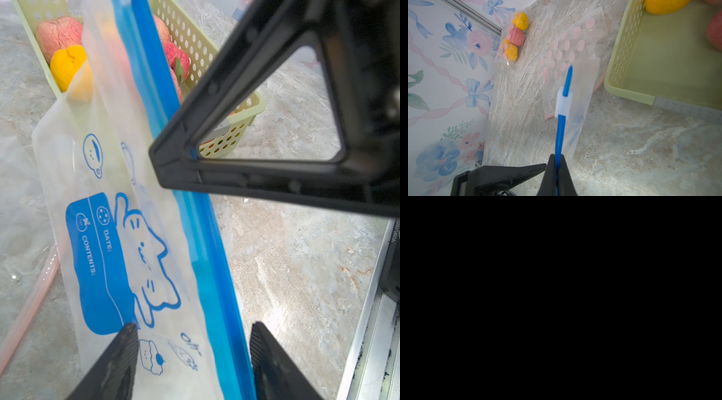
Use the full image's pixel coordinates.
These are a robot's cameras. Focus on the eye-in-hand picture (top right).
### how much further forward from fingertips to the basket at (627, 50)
16.1 cm

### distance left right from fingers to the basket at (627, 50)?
right 12.8 cm

